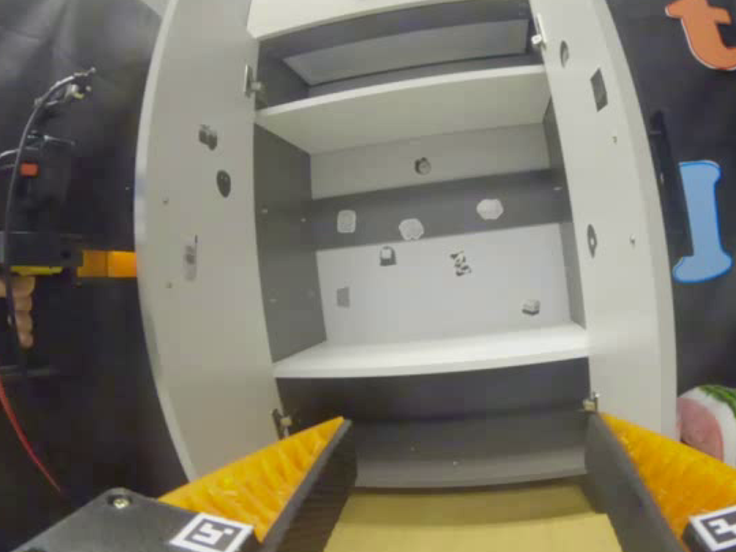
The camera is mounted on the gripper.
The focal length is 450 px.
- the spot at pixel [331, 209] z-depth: 829mm
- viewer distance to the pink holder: no pink holder visible
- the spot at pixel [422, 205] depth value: 785mm
